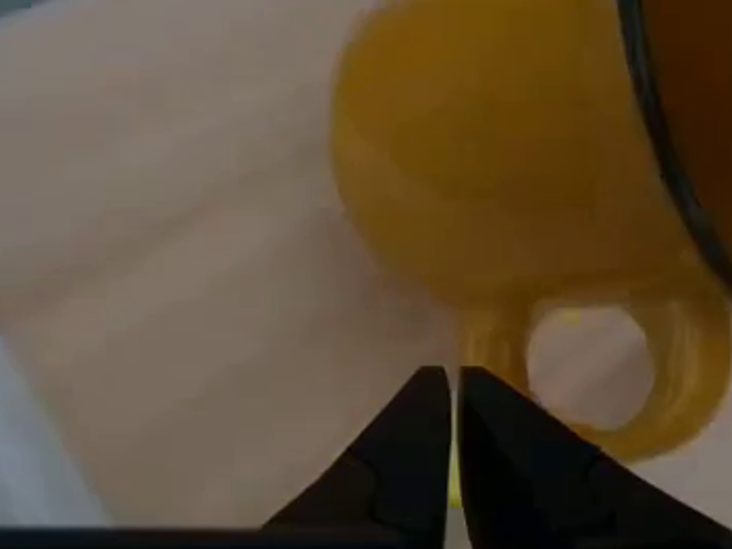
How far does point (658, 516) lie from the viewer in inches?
2.32

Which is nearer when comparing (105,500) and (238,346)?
(105,500)

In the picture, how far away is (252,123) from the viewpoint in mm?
241

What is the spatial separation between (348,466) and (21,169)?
194 millimetres

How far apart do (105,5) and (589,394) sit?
307mm

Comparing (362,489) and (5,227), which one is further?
(5,227)

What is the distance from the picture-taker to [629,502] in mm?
62

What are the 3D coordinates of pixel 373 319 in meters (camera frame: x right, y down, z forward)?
(0.003, 0.015, 0.222)

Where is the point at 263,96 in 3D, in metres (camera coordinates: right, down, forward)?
(-0.037, -0.064, 0.246)

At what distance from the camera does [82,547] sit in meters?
0.035

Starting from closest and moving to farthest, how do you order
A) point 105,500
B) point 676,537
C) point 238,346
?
point 676,537
point 105,500
point 238,346

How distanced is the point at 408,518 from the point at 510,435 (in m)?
0.023

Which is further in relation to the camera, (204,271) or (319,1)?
(319,1)

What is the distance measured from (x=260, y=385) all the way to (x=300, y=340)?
0.019 metres

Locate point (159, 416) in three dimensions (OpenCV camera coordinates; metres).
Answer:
(-0.061, 0.042, 0.201)

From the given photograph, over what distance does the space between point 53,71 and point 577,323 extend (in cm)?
29.8

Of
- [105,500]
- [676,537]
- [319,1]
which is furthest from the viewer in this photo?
[319,1]

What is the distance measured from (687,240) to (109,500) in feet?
0.544

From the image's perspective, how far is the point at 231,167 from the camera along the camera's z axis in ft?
0.767

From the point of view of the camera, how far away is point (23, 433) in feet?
0.636

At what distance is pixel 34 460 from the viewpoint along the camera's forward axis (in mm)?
192

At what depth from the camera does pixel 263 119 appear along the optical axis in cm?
24.3

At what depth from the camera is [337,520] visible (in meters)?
0.060
